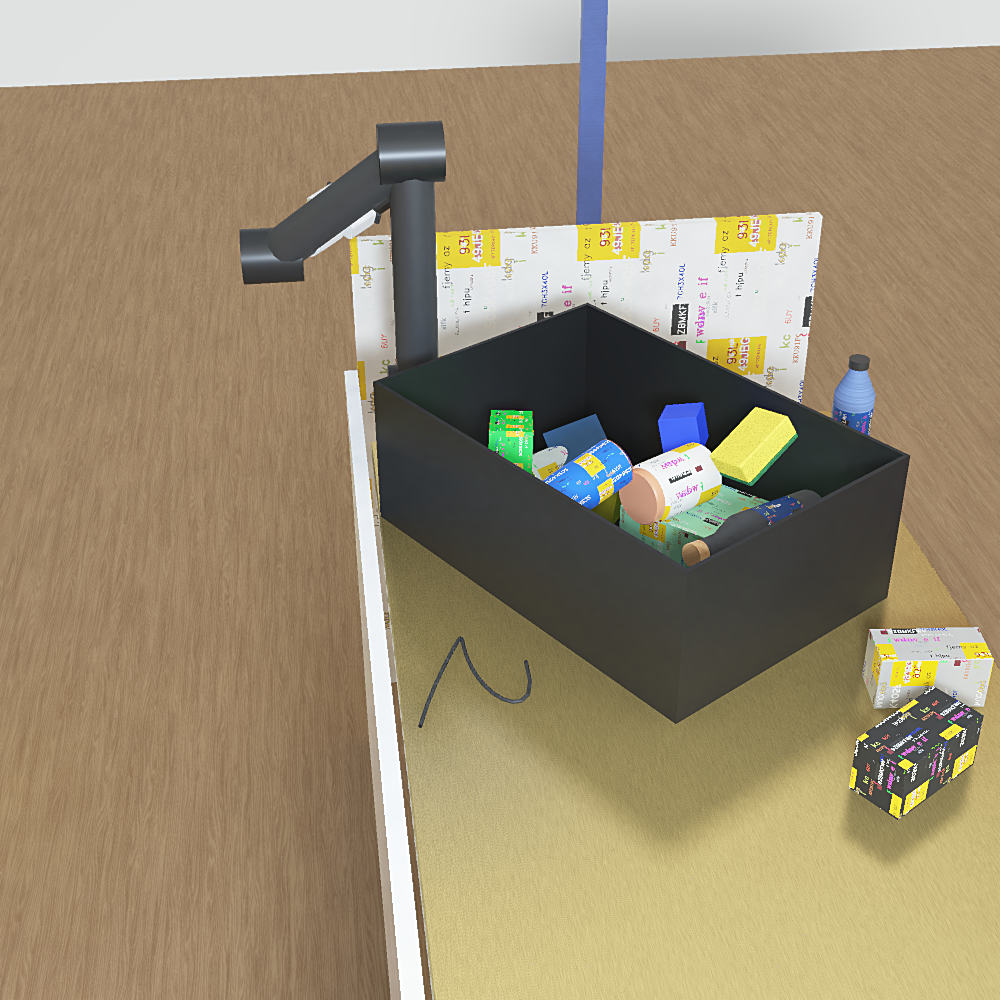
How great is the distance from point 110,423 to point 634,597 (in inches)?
88.68

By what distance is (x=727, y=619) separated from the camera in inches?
69.89

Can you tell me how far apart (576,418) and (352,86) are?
13.276 ft

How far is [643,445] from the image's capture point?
2.293 meters

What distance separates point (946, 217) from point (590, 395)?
9.475ft

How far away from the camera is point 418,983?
1321 mm

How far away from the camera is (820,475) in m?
2.022

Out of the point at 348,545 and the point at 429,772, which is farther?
the point at 348,545

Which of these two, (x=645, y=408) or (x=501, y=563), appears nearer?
(x=501, y=563)

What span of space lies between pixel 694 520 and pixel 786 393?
0.693m

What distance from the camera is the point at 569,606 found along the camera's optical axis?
1.887 meters

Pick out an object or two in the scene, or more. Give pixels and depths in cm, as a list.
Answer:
- block (682,425): 203.8 cm
- can (594,474): 191.5 cm

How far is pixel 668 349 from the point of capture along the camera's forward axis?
2.172m

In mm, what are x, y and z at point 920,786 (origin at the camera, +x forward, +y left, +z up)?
(1660, -463, -316)

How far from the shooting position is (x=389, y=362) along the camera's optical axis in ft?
8.181

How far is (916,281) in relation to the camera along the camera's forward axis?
440.5cm

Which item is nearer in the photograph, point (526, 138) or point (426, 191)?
point (426, 191)

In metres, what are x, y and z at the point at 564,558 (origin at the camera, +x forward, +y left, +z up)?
(1.859, -0.080, -0.072)
